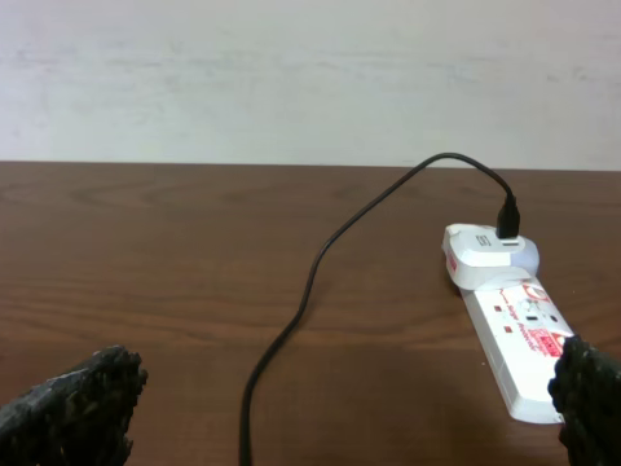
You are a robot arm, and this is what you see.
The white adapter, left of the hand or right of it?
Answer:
right
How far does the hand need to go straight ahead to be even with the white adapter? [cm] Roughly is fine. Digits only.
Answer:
17
